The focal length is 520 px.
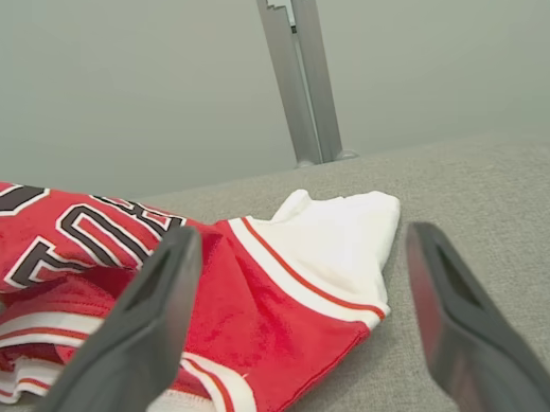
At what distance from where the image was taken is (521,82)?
2.382 ft

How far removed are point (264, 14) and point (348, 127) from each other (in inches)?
8.05

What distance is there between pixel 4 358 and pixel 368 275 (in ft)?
0.677

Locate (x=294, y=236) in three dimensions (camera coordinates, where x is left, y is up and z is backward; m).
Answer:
(-0.012, -0.020, -0.332)

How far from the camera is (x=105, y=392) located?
7.2 centimetres

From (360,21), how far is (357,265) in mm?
504

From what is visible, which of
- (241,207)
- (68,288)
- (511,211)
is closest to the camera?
(68,288)

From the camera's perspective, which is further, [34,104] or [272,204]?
[34,104]

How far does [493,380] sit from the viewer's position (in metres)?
0.074

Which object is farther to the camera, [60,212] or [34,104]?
[34,104]

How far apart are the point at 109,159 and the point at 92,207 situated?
550 mm

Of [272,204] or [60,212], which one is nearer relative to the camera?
[60,212]

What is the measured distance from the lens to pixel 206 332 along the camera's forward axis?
0.934ft

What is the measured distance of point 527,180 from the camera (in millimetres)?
372

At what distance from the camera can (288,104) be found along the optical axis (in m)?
0.760

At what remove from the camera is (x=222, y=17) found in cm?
70.0

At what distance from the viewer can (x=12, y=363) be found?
0.292 m

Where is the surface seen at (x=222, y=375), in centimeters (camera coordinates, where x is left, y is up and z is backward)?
(2.5, -7.9, -24.4)

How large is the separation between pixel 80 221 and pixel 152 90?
51.4cm

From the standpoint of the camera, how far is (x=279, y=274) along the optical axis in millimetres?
306

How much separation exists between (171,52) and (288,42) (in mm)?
165

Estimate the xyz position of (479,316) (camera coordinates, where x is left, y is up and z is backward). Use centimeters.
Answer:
(-3.3, -1.8, -8.3)

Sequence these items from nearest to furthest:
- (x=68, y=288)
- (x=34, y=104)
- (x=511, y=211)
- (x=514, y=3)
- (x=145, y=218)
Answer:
(x=68, y=288) → (x=145, y=218) → (x=511, y=211) → (x=514, y=3) → (x=34, y=104)
